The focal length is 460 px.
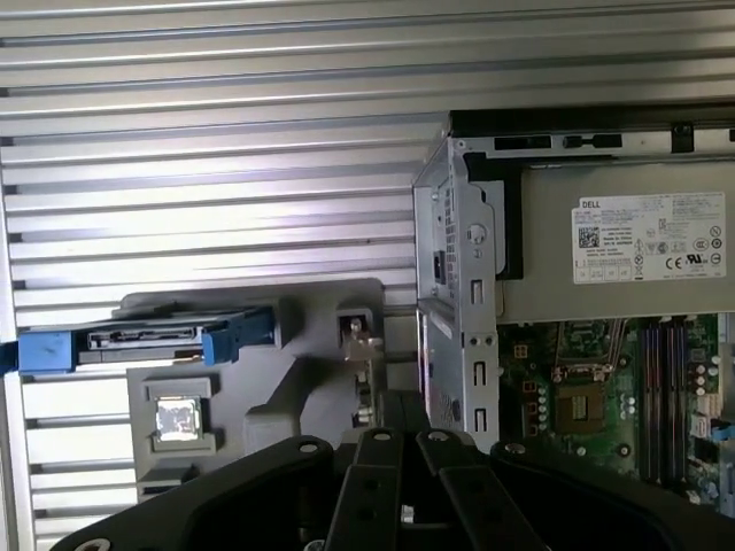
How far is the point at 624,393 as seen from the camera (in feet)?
1.22

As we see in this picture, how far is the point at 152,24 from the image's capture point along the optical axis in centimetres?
36.8

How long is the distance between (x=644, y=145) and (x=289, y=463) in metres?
0.21

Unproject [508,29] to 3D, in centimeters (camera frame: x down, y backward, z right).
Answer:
(-20.6, -36.9, 11.5)

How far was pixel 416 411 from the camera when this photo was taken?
14.5 centimetres

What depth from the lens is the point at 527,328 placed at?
366mm

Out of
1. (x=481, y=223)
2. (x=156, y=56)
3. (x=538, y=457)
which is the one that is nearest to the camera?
(x=538, y=457)

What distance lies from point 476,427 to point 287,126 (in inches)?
10.99

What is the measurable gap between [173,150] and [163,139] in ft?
0.04

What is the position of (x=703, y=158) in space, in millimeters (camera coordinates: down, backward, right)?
(-60, -221, 165)

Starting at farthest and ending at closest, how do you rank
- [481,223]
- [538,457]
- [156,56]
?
[156,56] > [481,223] > [538,457]

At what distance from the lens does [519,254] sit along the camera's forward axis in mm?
211

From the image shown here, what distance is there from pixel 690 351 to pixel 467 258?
0.908ft

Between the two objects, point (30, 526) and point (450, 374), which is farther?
point (30, 526)

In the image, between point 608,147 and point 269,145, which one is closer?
point 608,147

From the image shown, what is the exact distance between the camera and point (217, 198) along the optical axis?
376 mm

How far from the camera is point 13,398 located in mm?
383

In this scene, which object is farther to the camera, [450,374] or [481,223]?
[450,374]

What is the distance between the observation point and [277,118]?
372mm

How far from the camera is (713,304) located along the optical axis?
0.23 m

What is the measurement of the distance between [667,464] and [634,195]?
0.885ft

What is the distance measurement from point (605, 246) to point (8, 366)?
0.30 metres

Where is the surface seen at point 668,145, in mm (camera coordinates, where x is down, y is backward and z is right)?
(-64, -212, 142)
